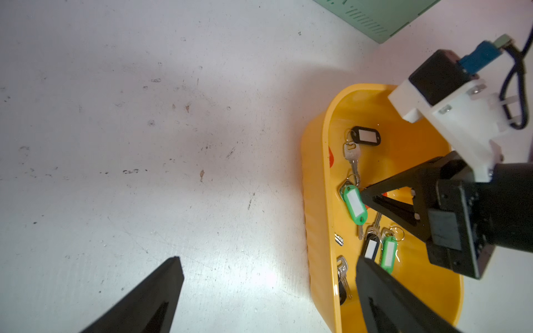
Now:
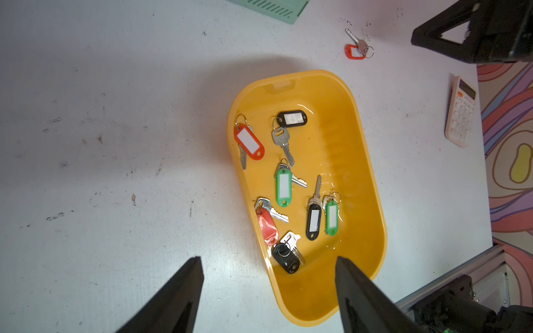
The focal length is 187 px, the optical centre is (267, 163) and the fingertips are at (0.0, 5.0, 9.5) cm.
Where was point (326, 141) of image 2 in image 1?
[396, 169]
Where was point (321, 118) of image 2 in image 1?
[396, 143]
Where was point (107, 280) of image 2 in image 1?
[157, 251]
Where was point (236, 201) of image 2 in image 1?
[294, 207]
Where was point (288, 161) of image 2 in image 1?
[354, 179]
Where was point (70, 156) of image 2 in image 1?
[158, 117]
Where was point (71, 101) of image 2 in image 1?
[173, 66]
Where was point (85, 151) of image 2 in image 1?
[172, 115]
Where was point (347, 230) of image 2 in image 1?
[403, 273]
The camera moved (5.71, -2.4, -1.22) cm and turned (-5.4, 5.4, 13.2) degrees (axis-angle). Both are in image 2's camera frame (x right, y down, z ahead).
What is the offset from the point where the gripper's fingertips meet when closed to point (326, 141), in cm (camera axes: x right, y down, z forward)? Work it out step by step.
Match in image 1: (396, 169)
Lens distortion: small
Without the rotation = (396, 169) rotated by (5.4, -5.4, -13.2) degrees = (369, 125)
Parallax in x = 369 − 326 = 43 px
Pixels from centre = 369 − 267 = 102 px
Depth = (focal length × move right − pixels from centre × move ahead) / parallax = (187 × 5.71 − 102 × (-1.22)) / 43 = (1067.77 − (-124.44)) / 43 = 1192.21 / 43 = 27.7 cm
Right of the camera ≈ 8.9 cm
Down from the camera ≈ -3.1 cm
Offset = (right, down, depth) − fingertips = (8.9, -3.1, 27.7) − (0.0, 5.0, 9.5) = (8.9, -8.1, 18.2) cm
If I closed now, would that point be between the fingertips? no
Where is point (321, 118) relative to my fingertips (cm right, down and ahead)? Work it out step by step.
Match in image 1: (396, 143)
Lens distortion: small
Without the rotation = (396, 143) rotated by (5.4, -5.4, -13.2) degrees = (365, 101)
Parallax in x = 365 − 321 = 44 px
Pixels from centre = 365 − 267 = 98 px
Depth = (focal length × move right − pixels from centre × move ahead) / parallax = (187 × 5.71 − 98 × (-1.22)) / 44 = (1067.77 − (-119.56)) / 44 = 1187.33 / 44 = 27.0 cm
Right of the camera ≈ 7.8 cm
Down from the camera ≈ -6.2 cm
Offset = (right, down, depth) − fingertips = (7.8, -6.2, 27.0) − (0.0, 5.0, 9.5) = (7.8, -11.2, 17.5) cm
If I closed now, would that point be between the fingertips? no
